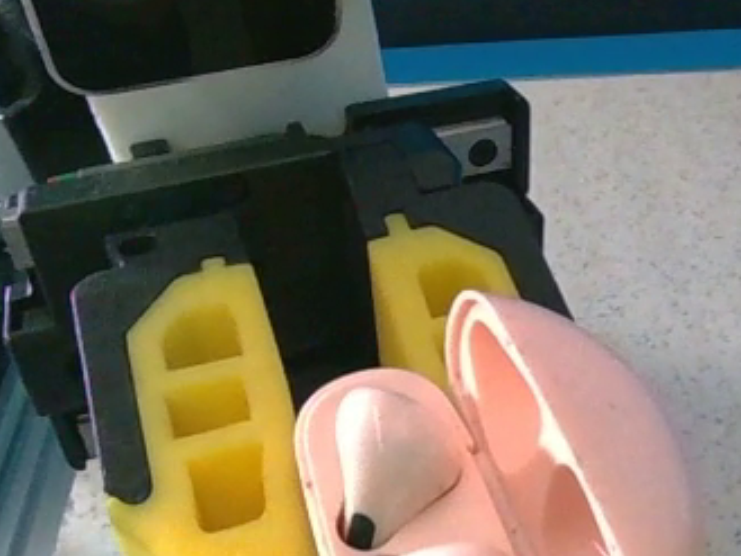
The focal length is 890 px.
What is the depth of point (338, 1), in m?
0.13
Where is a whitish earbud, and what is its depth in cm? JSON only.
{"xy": [395, 444], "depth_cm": 9.9}
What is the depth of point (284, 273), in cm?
16.0
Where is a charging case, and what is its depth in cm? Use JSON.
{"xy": [575, 485], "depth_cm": 9.4}
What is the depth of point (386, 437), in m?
0.10
